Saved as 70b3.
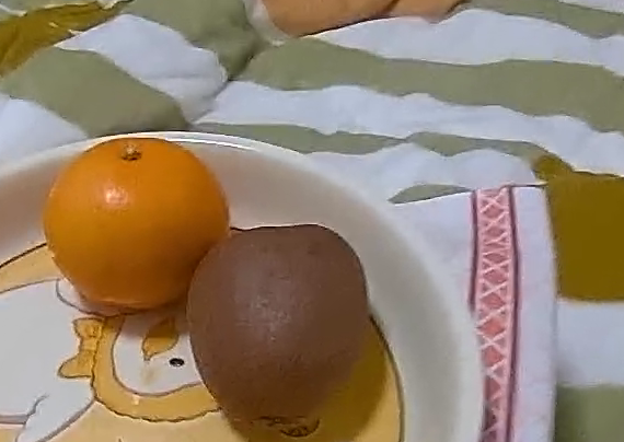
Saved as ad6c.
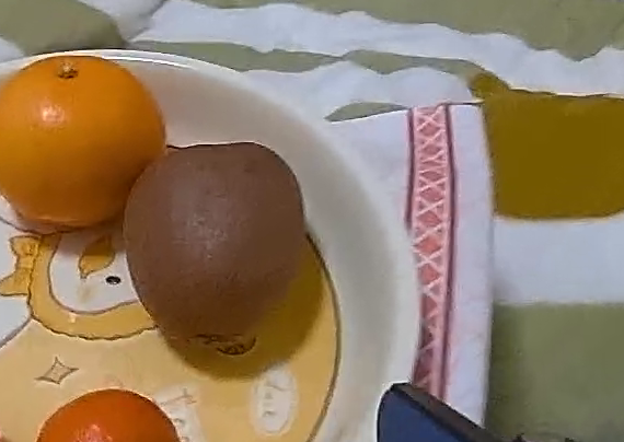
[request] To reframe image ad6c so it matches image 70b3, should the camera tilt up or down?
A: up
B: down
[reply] A
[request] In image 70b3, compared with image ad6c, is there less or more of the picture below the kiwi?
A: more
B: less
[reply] B
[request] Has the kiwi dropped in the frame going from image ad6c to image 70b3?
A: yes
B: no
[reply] A
